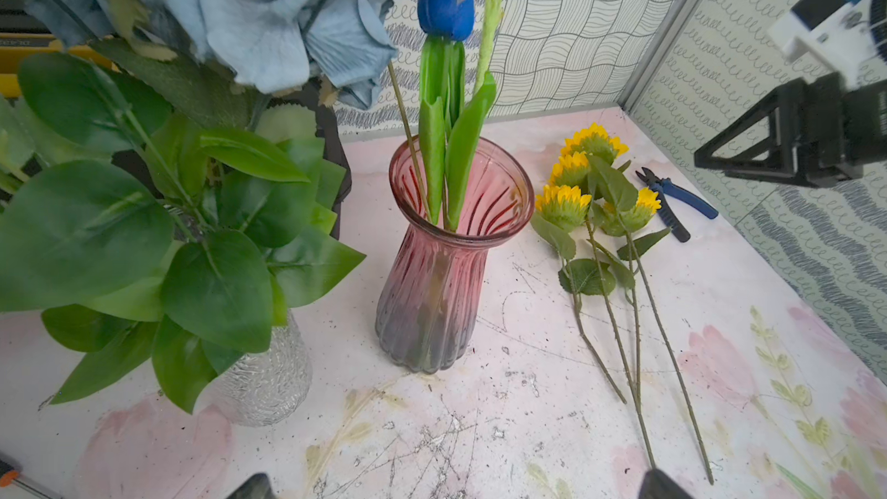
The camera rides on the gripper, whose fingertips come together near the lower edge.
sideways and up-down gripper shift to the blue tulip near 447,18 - left: 5 mm, up: 117 mm
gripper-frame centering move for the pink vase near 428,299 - left: 23 mm, down: 61 mm
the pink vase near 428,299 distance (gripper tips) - 214 mm
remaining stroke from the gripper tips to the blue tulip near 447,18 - 181 mm
